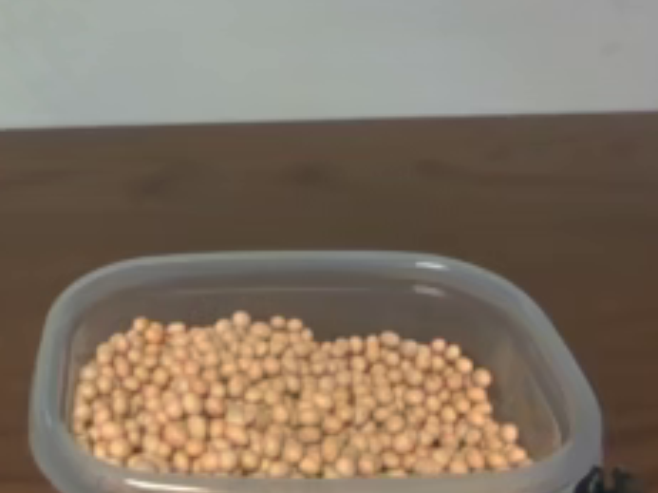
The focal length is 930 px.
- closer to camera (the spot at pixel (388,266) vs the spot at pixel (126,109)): the spot at pixel (388,266)
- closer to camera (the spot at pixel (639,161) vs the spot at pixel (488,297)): the spot at pixel (488,297)
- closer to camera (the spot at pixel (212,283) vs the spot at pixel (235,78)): the spot at pixel (212,283)
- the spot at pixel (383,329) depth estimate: 13 inches
